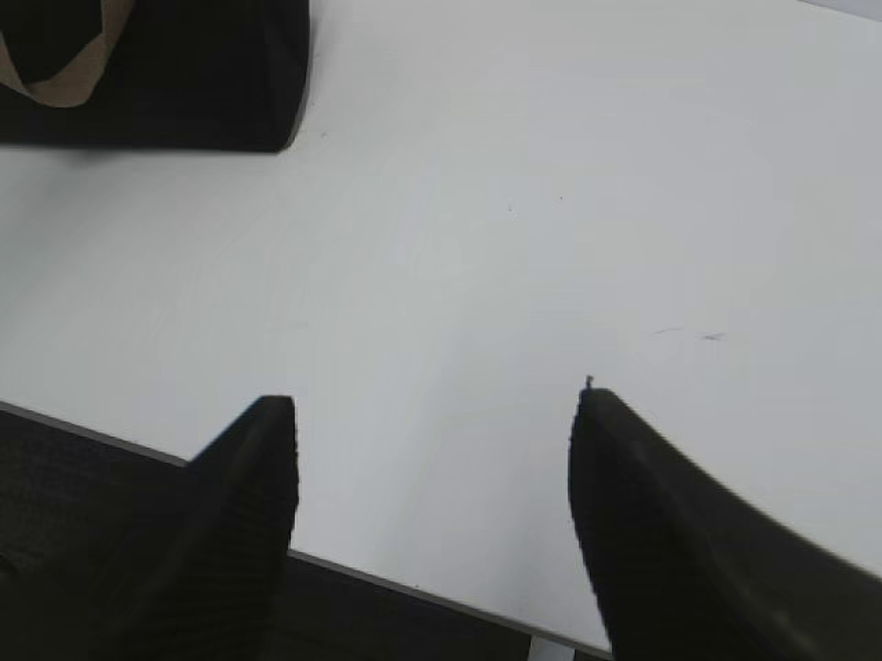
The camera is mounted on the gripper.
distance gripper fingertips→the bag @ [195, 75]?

About 35.6 cm.

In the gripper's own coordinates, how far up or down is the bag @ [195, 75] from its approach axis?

Up 3.1 cm.

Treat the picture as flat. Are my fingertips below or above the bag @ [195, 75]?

Below.

